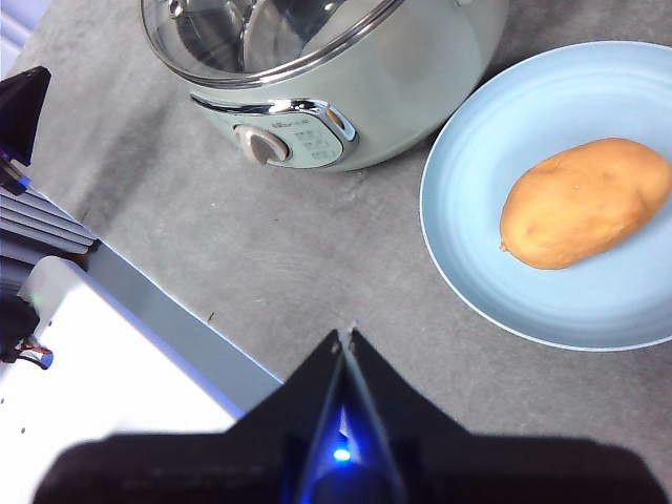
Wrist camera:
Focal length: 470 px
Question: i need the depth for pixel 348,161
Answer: Around 342mm.

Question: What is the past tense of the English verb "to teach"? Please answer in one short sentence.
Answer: The past tense of "to teach" is "taught".

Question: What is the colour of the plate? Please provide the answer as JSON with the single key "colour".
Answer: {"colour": "light blue"}

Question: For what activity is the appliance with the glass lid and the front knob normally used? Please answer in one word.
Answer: Cooking

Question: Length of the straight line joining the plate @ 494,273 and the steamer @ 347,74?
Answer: Estimated: 160mm.

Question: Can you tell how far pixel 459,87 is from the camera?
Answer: Roughly 325mm.

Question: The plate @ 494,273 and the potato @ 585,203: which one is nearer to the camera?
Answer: The potato is nearer.

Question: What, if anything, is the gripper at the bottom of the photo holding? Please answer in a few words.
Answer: Nothing at all.

